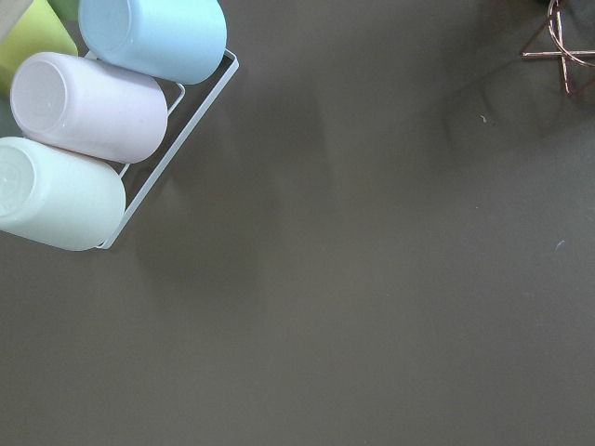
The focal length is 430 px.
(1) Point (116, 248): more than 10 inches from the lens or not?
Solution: yep
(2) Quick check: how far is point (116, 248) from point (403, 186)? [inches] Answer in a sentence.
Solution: My estimate is 11.1 inches.
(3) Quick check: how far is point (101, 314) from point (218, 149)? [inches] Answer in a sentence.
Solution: It's about 7.6 inches.
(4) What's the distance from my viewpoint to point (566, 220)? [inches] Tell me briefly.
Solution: Somewhere near 15.8 inches.
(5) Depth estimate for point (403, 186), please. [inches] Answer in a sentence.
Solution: I'd say 16.3 inches.
